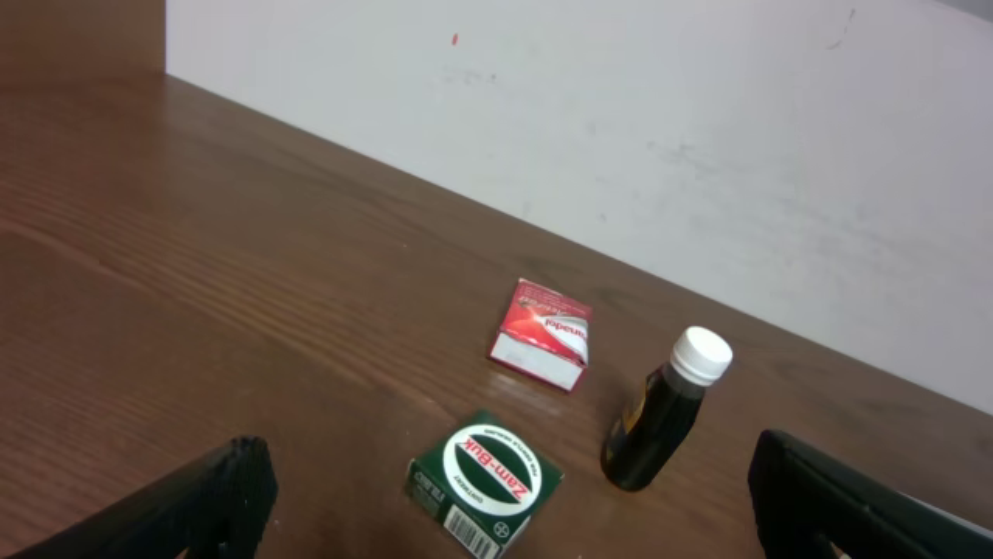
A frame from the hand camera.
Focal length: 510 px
If air were blown at the dark bottle at (649, 429) from the photo's middle outward, which way would the dark bottle at (649, 429) be pushed, right or left? -> right
If the robot kept only the left half of the image, would the white cap at (702, 350) still be visible? -> no
In standard image coordinates, is the x value of the dark bottle at (649, 429) greater than half the image width? -> yes
If you cut the photo in half but wanted to keep the white cap at (702, 350), which half would you keep, right or left? -> right
